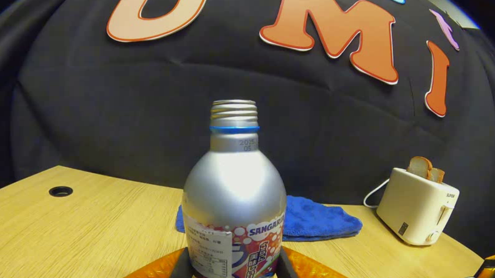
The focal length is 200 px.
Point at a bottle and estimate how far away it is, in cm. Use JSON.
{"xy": [233, 194], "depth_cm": 9.1}
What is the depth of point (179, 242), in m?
0.231
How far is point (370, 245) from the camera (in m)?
0.259
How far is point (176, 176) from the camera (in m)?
0.392
